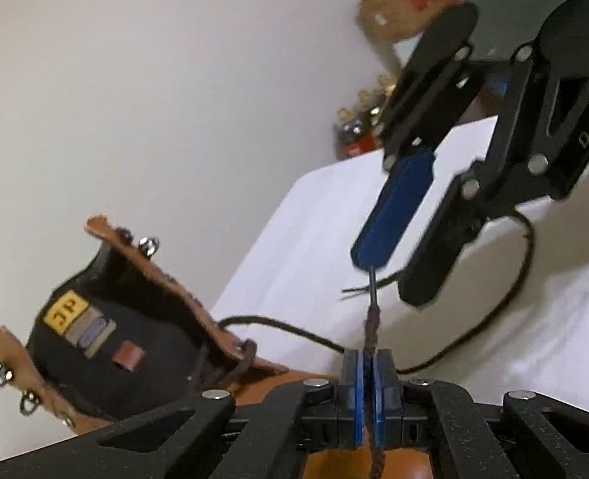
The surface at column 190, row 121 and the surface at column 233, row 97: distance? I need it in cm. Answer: 21 cm.
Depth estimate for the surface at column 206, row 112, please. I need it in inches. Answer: 66 in.
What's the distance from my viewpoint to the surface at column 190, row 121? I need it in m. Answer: 1.64 m.
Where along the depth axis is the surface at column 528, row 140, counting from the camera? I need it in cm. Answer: 16 cm.
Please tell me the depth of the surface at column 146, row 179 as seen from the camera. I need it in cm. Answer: 157 cm.
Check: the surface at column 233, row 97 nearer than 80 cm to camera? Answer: No.
